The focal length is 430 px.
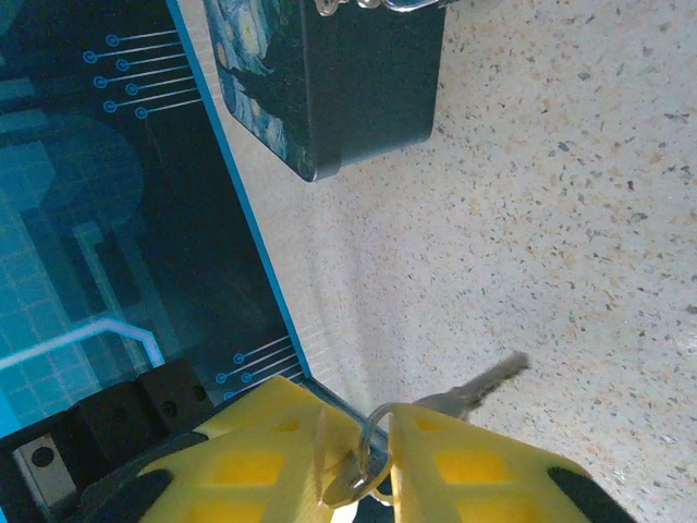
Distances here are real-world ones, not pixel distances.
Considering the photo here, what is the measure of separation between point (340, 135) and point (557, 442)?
201 mm

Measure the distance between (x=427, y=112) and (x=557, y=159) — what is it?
7.5 cm

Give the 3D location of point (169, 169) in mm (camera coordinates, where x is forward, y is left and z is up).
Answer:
(683, 291, 155)

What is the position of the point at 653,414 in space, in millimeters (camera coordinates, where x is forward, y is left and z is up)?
(175, -126, -62)

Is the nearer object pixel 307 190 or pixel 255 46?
pixel 255 46

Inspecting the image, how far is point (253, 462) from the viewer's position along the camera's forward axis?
7.3 cm

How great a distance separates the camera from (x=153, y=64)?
2.192 feet

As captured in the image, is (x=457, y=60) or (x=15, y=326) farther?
(x=15, y=326)

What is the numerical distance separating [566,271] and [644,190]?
0.05 metres

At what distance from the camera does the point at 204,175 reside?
0.71 metres

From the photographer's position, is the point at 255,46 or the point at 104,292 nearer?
the point at 255,46

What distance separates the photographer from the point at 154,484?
0.06 meters

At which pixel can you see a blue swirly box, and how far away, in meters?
(327, 76), 0.177 meters

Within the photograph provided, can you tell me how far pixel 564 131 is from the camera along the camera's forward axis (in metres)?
0.17

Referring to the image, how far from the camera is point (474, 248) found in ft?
0.77

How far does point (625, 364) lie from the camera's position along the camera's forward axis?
17.8 centimetres

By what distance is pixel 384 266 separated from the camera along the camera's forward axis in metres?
0.34

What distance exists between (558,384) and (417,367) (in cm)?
14.4
